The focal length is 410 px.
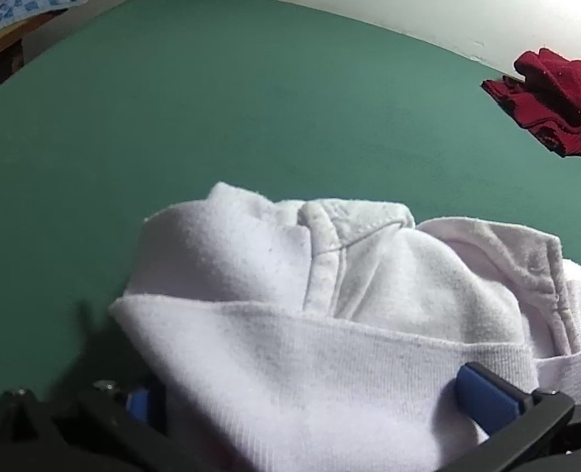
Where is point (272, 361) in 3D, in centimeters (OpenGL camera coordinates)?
(-0.6, -3.7, -11.8)

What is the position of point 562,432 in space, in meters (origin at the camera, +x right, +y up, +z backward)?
(0.065, -0.047, -0.074)

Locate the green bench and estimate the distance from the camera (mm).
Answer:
(234,121), 292 mm

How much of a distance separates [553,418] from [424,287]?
0.087 meters

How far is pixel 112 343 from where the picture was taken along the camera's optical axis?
15.7 cm

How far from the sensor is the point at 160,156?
0.248m

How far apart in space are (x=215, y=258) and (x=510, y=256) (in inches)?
5.10

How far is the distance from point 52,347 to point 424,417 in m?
0.149

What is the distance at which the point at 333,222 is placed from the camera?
173 mm

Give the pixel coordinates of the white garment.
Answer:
[333, 318]

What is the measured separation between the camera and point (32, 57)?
0.648 metres

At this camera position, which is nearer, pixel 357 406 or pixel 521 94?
pixel 357 406

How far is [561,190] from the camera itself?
361 mm

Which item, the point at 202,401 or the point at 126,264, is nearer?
the point at 202,401

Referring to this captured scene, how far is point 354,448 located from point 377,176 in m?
0.211

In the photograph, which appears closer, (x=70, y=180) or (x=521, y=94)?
(x=70, y=180)

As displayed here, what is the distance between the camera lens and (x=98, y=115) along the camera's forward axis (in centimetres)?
26.8

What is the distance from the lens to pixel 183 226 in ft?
0.478

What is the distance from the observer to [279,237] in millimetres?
159
